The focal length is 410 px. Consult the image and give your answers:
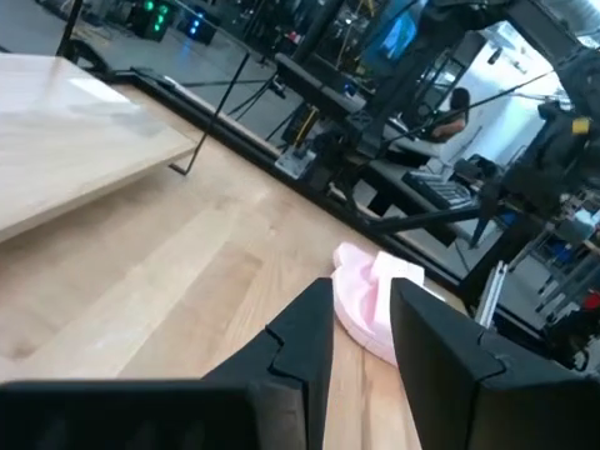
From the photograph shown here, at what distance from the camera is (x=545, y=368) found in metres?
0.06

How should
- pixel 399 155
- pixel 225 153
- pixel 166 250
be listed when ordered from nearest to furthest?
pixel 166 250 < pixel 225 153 < pixel 399 155

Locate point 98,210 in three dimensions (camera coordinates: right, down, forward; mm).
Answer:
(-188, -13, 391)

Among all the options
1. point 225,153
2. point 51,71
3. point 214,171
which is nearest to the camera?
point 51,71

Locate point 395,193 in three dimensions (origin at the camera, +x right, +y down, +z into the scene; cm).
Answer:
(25.2, -8.4, 105.0)

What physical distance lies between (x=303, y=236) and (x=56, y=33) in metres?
3.55

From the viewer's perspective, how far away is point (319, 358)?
0.07m

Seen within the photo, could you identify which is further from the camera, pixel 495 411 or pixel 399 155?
pixel 399 155

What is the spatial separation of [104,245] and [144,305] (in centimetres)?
7.2

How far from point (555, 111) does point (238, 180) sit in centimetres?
45.3

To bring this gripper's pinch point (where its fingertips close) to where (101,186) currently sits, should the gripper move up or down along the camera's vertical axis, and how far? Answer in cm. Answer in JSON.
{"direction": "up", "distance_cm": 5.1}

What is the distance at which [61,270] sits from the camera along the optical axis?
309 mm

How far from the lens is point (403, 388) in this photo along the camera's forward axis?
42.1cm

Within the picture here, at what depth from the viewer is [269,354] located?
0.216 feet

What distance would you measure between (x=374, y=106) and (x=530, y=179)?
11.96 inches

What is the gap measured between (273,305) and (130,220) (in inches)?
6.43

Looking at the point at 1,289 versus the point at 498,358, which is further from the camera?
the point at 1,289

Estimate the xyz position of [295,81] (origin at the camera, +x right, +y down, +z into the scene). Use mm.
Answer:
(-10, -411, 1167)

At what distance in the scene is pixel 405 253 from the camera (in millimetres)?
757

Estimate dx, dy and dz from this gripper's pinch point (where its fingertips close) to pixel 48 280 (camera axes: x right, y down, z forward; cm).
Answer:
(-19.5, 1.9, 18.7)

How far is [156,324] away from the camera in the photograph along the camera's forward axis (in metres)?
0.32

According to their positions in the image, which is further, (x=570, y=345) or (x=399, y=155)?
(x=399, y=155)

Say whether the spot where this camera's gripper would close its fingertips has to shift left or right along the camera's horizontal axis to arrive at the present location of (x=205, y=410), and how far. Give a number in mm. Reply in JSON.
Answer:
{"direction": "left", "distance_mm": 26}

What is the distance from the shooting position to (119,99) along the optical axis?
0.51 m

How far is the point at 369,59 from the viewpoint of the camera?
1090mm

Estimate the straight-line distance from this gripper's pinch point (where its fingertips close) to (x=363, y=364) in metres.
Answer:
0.34

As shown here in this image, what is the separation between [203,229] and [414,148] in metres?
0.96
